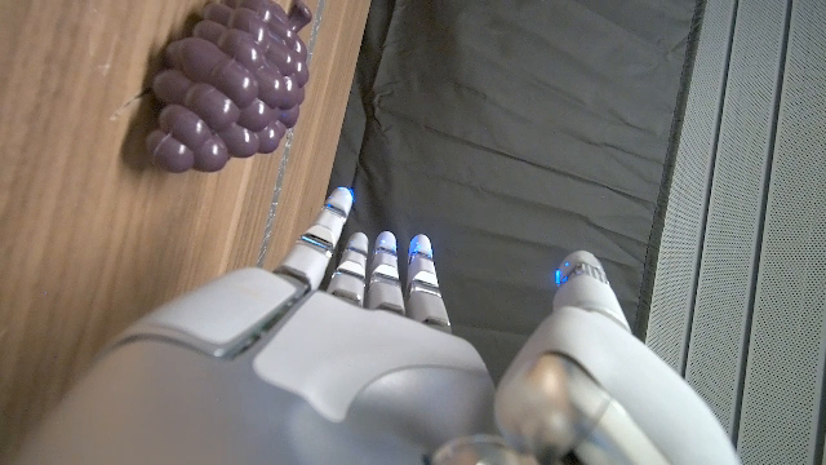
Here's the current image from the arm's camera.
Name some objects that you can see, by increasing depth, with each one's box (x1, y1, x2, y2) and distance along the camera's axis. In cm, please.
1. purple plastic grape bunch: [147, 0, 311, 172]; 14.6 cm
2. dark gray cloth: [330, 0, 696, 377]; 67.6 cm

